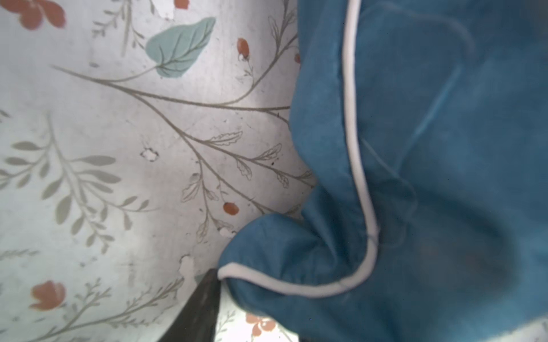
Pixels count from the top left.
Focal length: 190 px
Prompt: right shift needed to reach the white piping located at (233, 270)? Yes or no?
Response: No.

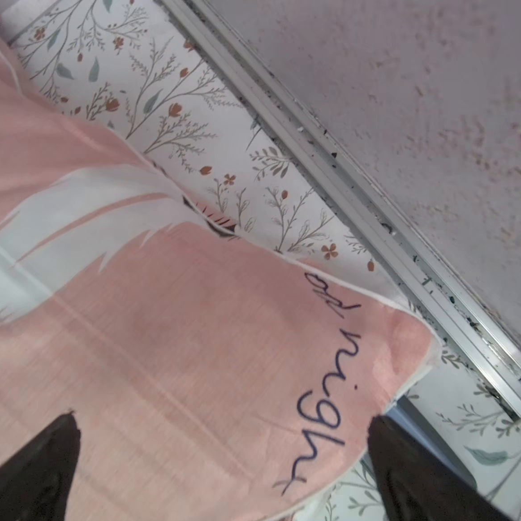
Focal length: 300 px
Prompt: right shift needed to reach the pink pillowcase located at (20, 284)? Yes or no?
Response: No.

